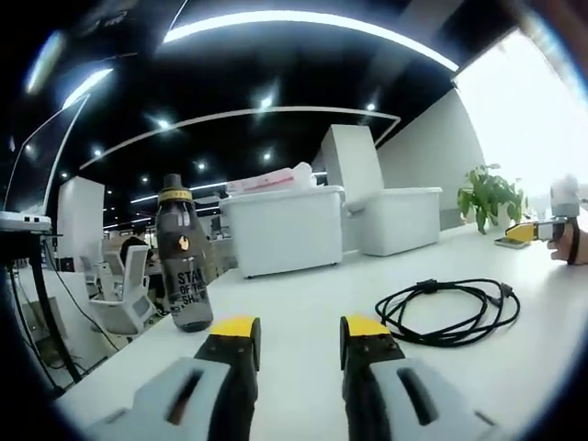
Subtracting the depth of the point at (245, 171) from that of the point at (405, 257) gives -4.23 meters.
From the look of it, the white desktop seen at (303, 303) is 0.34 meters from the camera.
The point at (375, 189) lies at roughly 2.94 meters from the camera.
